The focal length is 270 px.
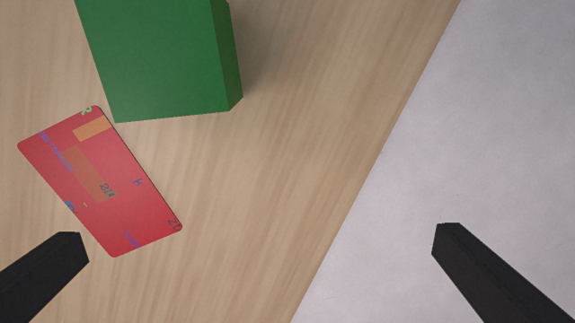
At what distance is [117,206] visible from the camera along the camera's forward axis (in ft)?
0.529

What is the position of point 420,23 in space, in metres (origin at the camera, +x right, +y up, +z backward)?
(0.066, 0.068, -0.132)

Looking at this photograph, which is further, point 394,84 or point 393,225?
point 393,225

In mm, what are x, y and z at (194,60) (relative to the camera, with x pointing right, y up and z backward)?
(-33, 36, -94)

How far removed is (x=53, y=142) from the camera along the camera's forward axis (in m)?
0.146

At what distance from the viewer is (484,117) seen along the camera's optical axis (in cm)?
15.2

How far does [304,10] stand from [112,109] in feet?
0.313

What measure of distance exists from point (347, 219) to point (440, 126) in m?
0.079

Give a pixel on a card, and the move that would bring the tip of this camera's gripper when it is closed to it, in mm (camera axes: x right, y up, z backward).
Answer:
(101, 181), offset (-100, 14, -72)

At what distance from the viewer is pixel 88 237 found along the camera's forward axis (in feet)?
0.554

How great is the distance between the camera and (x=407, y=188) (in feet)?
0.547

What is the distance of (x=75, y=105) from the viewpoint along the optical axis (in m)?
0.140

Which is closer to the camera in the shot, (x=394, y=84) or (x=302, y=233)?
(x=394, y=84)

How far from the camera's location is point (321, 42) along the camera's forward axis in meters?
0.134

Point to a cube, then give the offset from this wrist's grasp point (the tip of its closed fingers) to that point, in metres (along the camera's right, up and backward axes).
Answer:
(163, 56), offset (-0.035, 0.062, -0.010)

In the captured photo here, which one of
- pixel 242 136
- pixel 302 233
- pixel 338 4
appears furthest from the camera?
pixel 302 233

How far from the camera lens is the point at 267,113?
145 millimetres

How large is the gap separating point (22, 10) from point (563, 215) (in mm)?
331

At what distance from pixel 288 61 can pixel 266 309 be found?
17.1 cm
